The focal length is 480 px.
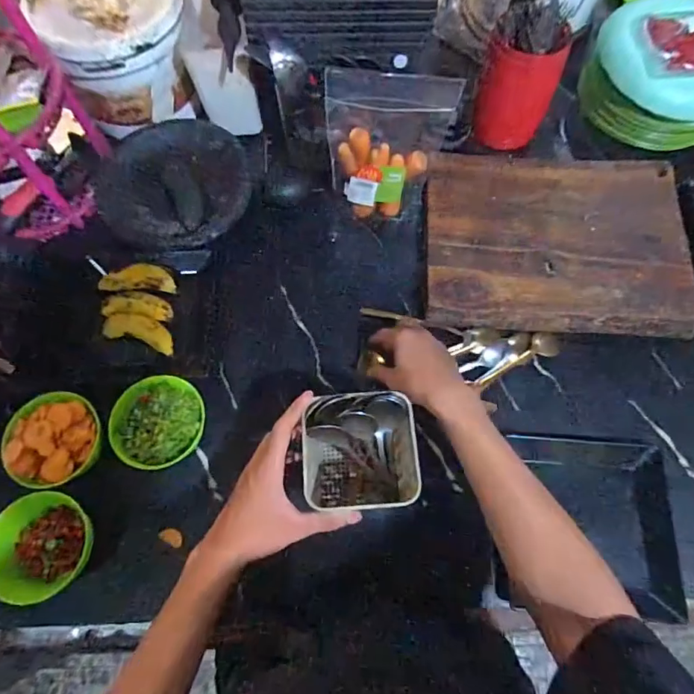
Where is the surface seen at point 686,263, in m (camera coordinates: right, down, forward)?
(0.476, -0.117, 0.673)

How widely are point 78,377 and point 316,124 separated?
1.622 ft

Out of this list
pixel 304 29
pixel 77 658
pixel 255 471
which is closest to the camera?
pixel 255 471

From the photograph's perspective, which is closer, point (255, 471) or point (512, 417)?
point (255, 471)

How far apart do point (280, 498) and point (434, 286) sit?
353mm

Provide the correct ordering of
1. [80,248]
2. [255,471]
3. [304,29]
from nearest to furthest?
1. [255,471]
2. [304,29]
3. [80,248]

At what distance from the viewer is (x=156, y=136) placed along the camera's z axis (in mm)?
722

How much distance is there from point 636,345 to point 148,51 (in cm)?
78.5

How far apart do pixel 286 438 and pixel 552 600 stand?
10.77 inches

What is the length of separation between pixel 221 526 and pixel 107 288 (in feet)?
1.27

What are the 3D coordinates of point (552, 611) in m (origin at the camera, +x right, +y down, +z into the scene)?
(0.164, 0.211, 0.382)

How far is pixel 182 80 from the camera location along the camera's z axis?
0.74m

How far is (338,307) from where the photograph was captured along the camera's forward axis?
0.71 m

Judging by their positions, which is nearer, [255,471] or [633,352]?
[255,471]

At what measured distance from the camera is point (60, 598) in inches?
20.96

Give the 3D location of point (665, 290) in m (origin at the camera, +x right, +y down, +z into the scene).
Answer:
(0.440, -0.078, 0.663)

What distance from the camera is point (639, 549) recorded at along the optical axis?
1.852ft

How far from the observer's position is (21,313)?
26.30 inches

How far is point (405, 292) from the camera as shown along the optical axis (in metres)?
0.72

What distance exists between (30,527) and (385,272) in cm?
55.5

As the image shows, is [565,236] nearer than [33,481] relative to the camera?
No

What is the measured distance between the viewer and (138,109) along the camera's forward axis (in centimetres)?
73.0

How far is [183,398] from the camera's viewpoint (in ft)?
1.95
